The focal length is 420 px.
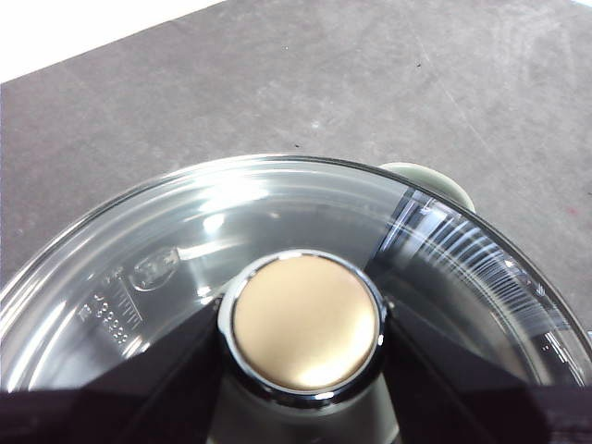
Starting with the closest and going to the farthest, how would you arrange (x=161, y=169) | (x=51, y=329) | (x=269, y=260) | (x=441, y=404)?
(x=441, y=404), (x=269, y=260), (x=51, y=329), (x=161, y=169)

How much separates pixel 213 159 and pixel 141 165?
0.219 ft

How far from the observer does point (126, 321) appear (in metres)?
0.166

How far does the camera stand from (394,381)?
11.7 centimetres

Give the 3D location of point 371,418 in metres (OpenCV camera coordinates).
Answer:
(0.019, 0.054, 0.117)

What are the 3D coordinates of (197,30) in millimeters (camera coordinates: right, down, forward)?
(-140, -256, 561)

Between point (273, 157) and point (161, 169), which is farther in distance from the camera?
point (161, 169)

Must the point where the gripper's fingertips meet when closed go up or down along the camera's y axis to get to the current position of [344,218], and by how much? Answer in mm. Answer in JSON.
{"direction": "up", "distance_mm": 29}

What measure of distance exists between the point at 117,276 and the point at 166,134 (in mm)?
297

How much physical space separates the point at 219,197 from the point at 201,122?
290 mm

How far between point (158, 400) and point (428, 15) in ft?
2.222

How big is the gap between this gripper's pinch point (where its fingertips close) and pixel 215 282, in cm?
6.0

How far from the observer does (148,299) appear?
17.1cm

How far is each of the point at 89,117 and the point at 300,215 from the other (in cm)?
35.4

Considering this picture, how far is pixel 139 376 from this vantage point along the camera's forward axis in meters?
0.083

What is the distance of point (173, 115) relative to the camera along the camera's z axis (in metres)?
0.451

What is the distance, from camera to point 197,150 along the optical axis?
1.384ft

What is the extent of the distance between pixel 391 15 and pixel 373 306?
0.618 m

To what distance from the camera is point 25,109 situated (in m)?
0.442

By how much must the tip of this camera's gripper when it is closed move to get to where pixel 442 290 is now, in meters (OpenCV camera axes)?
(0.057, 0.001, 0.040)

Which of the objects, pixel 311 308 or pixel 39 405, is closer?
pixel 39 405

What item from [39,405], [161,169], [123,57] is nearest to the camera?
[39,405]

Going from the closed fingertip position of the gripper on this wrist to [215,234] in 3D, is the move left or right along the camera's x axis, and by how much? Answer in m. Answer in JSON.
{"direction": "left", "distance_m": 0.038}

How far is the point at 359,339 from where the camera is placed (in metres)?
0.101

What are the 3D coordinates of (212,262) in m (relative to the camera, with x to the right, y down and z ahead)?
(-0.039, 0.017, 0.181)

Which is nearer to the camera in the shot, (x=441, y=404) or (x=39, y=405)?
(x=39, y=405)

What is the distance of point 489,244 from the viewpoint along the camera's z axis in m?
0.169
